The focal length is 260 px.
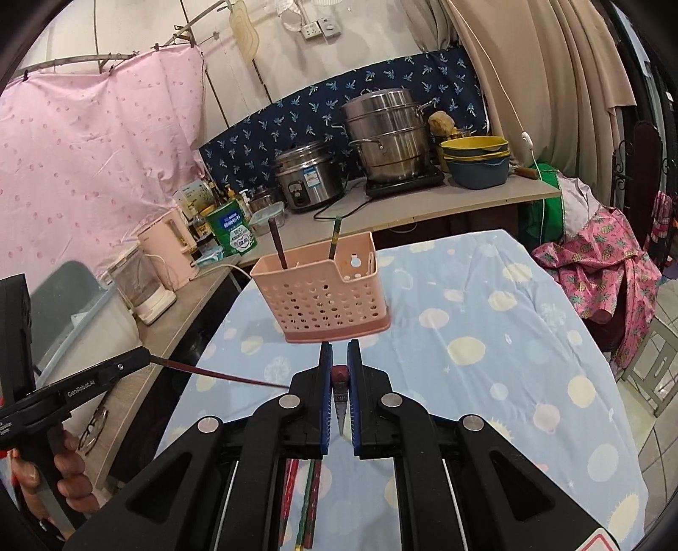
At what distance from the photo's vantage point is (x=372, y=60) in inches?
35.80

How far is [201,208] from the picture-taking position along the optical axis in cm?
115.3

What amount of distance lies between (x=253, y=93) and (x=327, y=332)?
131.3 cm

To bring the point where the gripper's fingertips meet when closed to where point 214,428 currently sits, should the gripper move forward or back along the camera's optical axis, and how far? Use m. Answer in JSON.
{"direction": "back", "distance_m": 0.071}

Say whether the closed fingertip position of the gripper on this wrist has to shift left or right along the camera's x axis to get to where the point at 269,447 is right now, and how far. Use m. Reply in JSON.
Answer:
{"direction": "left", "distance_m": 0.018}

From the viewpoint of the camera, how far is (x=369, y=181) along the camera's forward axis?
911mm

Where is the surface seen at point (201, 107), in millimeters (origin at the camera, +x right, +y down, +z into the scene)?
(-766, -973, 1049)

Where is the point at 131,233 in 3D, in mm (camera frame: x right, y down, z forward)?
(-802, -196, 760)

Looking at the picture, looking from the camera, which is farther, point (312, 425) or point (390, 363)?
point (390, 363)

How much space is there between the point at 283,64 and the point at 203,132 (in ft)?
1.913

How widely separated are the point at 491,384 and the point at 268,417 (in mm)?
293

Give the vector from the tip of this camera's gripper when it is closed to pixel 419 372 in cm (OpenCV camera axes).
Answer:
(10.1, 7.7, 18.8)

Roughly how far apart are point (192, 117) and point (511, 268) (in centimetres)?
150.2

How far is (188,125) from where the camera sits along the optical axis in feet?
3.274

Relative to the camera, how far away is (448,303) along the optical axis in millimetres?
403

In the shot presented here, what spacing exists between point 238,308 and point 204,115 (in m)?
1.243

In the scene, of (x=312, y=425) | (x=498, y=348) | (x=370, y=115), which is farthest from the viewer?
(x=370, y=115)

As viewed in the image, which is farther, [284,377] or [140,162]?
[140,162]

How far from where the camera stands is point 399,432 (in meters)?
0.061

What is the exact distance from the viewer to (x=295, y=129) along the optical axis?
42.02 inches

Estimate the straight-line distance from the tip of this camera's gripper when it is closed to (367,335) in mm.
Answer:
282

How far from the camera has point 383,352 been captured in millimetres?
365

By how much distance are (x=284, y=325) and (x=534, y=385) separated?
0.385 m

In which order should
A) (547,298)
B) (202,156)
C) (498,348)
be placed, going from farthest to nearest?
(202,156) > (547,298) > (498,348)

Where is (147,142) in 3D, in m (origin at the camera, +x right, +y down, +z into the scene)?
(-0.876, -0.646, 0.813)

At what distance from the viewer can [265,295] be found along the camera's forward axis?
39.5cm

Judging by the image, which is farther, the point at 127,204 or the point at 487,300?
the point at 127,204
